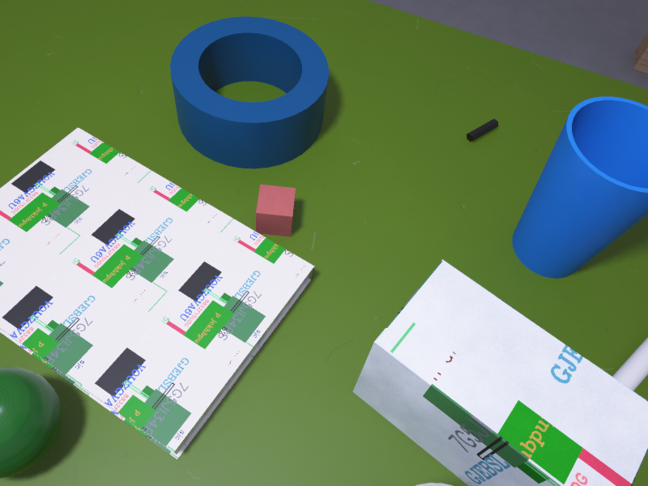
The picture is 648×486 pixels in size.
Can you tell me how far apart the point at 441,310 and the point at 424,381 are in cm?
3.9

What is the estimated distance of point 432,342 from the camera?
0.28m

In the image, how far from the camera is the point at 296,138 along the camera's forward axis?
42.1cm

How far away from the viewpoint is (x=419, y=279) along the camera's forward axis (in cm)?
39.2

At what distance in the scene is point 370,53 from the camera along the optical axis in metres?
0.52

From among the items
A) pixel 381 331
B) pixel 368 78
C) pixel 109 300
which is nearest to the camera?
pixel 109 300

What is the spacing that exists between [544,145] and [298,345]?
0.27 m

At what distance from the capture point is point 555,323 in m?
0.38

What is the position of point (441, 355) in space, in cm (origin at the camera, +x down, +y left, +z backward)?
(5.5, -5.7, -27.9)

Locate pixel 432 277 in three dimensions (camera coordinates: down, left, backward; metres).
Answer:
(0.018, -0.058, -0.303)

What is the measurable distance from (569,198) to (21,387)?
31.2 centimetres

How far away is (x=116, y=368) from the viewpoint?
0.32 meters

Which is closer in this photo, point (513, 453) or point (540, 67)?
point (513, 453)

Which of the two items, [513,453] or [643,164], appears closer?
[513,453]

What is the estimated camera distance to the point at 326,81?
1.377ft

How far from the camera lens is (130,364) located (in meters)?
0.32

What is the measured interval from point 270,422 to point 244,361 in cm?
3.9

